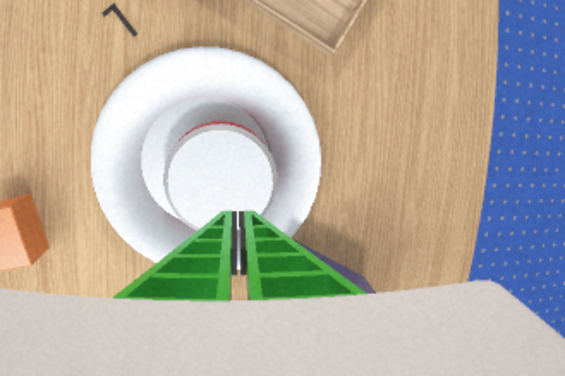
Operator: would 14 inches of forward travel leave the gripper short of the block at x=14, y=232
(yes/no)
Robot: No
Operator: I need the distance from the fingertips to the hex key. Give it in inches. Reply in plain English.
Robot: That's about 9.5 inches.
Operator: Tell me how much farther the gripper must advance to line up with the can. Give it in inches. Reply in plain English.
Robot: Still 6.4 inches.
